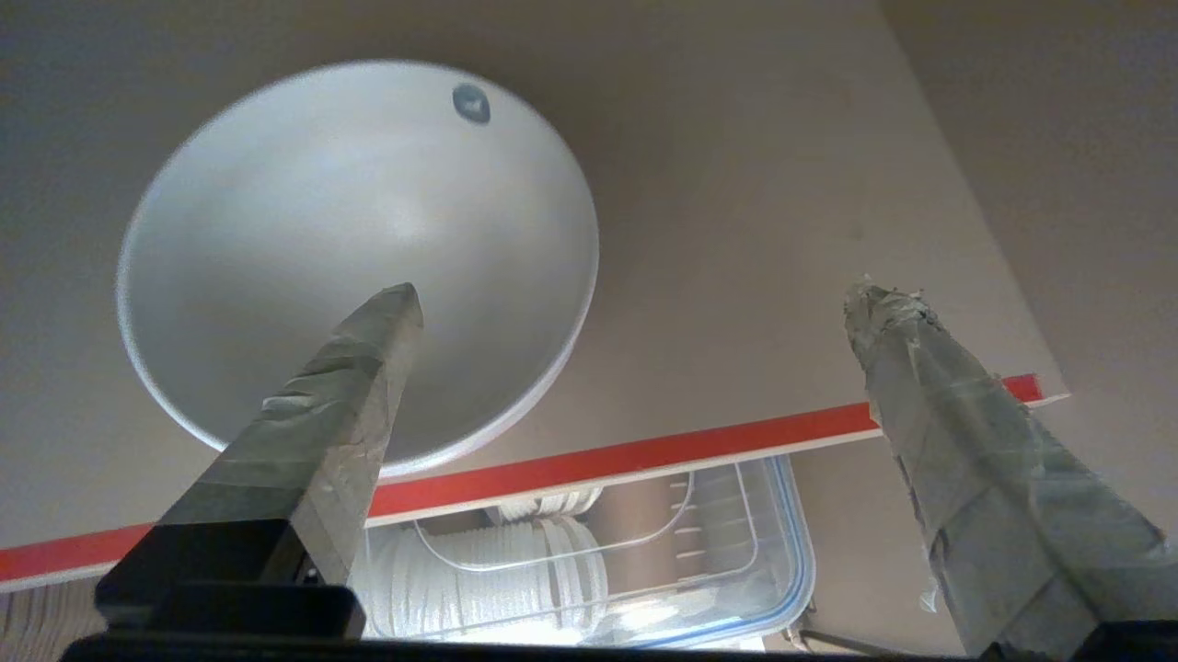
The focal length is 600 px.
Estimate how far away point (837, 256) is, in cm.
22.6
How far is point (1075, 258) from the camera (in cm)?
18.9
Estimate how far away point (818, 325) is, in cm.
21.5
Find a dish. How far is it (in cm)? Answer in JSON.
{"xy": [348, 238], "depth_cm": 20.4}
